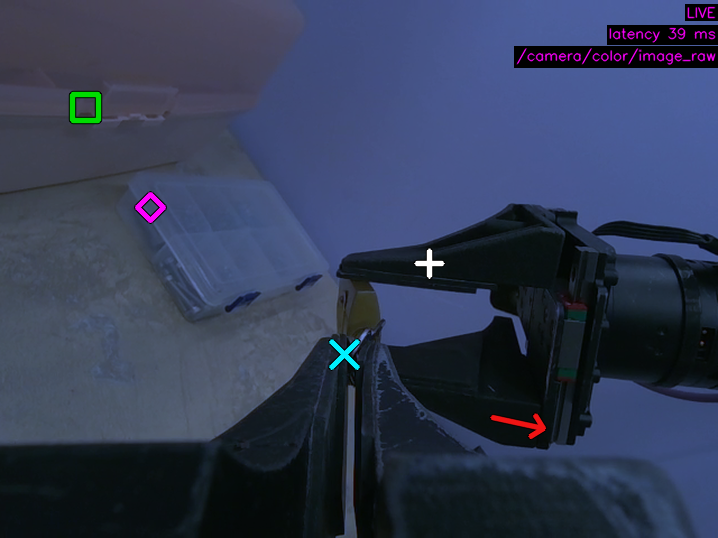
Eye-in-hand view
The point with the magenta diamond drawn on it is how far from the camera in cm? Approximately 41.3 centimeters.
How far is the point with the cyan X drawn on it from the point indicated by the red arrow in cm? Approximately 9.9 centimeters.
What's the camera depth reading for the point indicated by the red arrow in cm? Approximately 18.0 centimeters.
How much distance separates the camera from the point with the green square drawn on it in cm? Approximately 30.6 centimeters.
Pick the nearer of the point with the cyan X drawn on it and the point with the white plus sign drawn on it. The point with the cyan X drawn on it.
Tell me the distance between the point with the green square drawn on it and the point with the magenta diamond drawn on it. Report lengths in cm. Approximately 11.8 centimeters.
